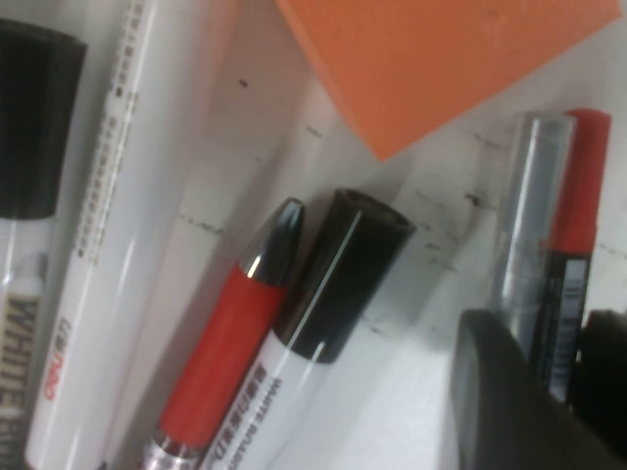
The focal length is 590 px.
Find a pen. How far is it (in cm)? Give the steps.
Location: (253, 291)
Edge pixels: (206, 328), (255, 352)
Size in pixels = √((255 − 206)² + (352 − 328)²) = 55 px
Actual size ≈ 1.1 cm
Depth = focal length × actual size / size in pixels = 590 × 1.1 / 55 = 11.8 cm
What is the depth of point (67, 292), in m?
0.11
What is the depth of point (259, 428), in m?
0.12
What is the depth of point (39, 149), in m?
0.10
